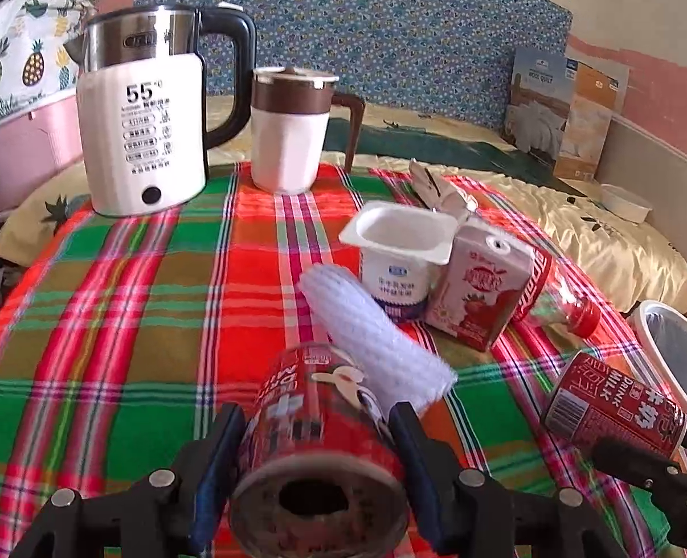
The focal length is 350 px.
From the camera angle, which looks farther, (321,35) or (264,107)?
(321,35)

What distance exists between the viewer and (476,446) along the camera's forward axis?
0.16 metres

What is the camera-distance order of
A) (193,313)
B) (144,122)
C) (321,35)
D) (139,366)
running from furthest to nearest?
1. (321,35)
2. (144,122)
3. (193,313)
4. (139,366)

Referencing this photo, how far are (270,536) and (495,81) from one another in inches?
69.87

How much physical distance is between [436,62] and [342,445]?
1.62 meters

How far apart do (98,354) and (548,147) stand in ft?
5.06

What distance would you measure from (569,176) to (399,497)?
1.54 m

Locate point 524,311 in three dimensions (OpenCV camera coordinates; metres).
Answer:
(0.130, 0.020, 0.225)

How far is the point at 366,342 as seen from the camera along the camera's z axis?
0.546ft

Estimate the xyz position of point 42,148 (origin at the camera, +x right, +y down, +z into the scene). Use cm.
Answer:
(-81.0, -39.8, 64.8)

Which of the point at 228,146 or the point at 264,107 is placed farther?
the point at 228,146

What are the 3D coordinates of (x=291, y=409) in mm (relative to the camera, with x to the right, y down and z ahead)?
(-14, 37, 93)

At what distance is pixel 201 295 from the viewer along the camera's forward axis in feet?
0.73

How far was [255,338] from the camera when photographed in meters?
0.20

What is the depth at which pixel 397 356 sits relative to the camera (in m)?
0.16

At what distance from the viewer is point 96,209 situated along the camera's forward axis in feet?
1.02

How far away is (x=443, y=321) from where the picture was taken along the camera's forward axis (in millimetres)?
226

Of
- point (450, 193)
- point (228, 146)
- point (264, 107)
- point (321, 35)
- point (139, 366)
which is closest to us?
point (139, 366)

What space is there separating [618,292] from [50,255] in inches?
43.63

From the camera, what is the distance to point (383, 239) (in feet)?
0.72

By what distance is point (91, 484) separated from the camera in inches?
4.28

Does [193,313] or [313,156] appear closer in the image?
[193,313]

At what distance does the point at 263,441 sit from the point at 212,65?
1527 millimetres
